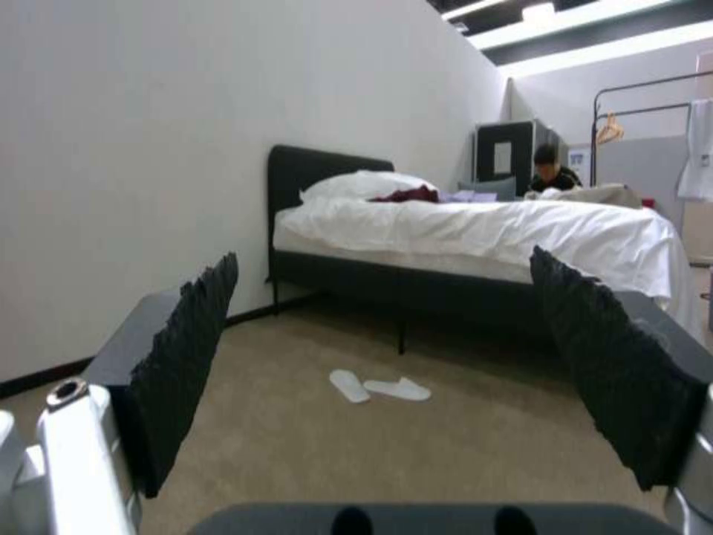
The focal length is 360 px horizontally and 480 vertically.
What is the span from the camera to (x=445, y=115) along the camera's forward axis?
13.531 feet

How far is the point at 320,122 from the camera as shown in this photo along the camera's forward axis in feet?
8.40

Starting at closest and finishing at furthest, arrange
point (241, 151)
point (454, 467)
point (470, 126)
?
point (454, 467), point (241, 151), point (470, 126)

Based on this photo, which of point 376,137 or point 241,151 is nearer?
point 241,151

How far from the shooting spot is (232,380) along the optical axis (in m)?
1.50

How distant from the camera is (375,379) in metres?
1.51

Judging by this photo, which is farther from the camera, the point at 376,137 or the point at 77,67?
the point at 376,137

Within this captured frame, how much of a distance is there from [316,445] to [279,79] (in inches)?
69.53

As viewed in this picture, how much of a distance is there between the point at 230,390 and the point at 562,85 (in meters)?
5.85

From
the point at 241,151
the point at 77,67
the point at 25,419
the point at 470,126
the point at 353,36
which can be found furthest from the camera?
the point at 470,126

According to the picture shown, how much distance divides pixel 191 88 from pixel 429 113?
262.9cm

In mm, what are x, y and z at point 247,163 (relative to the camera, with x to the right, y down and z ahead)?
(-645, -463, 2119)

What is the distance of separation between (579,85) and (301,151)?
480.8 cm

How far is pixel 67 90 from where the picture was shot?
1.45 m

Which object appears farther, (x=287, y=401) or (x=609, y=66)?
(x=609, y=66)

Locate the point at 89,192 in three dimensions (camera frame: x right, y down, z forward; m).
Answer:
(-1.137, -0.245, 1.522)

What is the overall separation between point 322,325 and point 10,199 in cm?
141.1

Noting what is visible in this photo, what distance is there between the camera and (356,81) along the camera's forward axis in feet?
9.37

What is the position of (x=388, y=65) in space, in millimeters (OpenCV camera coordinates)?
(274, -1346, 3186)

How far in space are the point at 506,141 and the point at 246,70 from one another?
140.50 inches

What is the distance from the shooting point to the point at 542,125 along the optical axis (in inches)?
179.65

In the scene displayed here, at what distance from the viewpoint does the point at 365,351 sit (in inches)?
69.98

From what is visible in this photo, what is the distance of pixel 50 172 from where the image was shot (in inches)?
55.80
